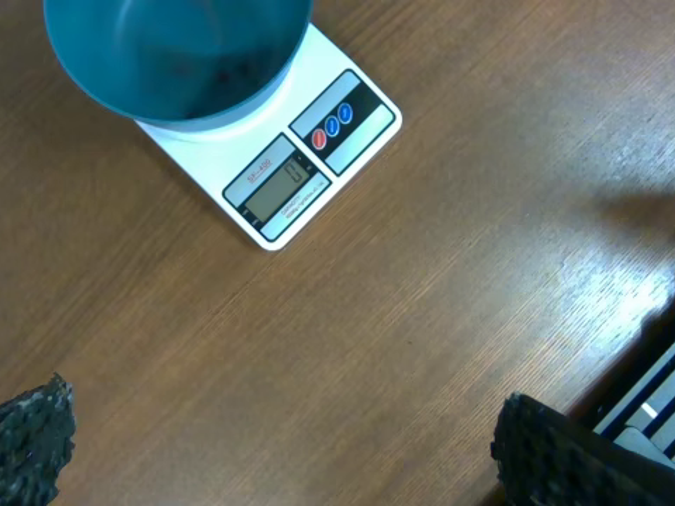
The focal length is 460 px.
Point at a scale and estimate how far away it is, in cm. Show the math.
Location: (273, 162)
Edge pixels: (205, 191), (342, 54)
Size in the image = sqrt((342 - 205)^2 + (191 - 54)^2) = 194 px
True size: about 15.2 cm
Distance = focal length * true size / size in the image = 460 * 15.2 / 194 = 36.0 cm
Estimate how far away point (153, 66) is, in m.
0.341
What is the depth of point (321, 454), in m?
0.352
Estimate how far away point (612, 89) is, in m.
0.375
